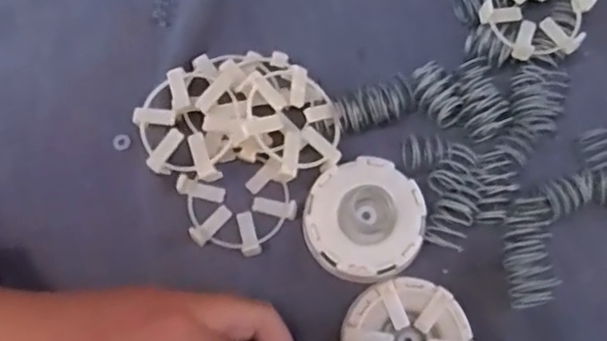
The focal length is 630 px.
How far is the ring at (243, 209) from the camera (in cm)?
35.1
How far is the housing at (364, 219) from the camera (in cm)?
34.4
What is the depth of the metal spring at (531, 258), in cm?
34.5
